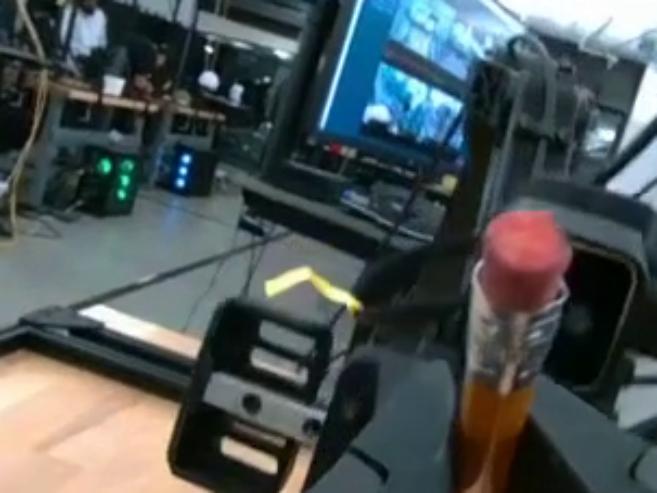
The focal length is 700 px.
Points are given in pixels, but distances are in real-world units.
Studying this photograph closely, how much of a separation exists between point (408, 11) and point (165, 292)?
2.631m

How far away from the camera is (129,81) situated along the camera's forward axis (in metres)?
4.885

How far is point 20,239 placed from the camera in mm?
3943

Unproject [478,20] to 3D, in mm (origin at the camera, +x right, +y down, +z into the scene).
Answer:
(325, -486, 1498)

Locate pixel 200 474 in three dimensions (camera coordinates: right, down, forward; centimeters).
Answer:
(-4.0, 7.2, 22.5)

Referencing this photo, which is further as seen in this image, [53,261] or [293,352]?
[53,261]

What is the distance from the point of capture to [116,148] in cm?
482.6

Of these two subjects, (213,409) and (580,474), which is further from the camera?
(213,409)

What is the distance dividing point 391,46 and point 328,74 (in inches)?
5.92

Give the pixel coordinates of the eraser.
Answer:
(523,266)

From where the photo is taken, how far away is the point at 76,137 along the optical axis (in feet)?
15.029

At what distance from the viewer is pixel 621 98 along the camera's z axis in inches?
185.08

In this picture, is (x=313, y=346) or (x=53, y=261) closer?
(x=313, y=346)

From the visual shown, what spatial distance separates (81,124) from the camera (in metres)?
4.679

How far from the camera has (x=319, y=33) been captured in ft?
4.479

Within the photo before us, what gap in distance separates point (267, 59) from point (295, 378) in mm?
5450

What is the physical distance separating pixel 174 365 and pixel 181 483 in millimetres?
193

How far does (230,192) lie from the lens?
571.1 cm
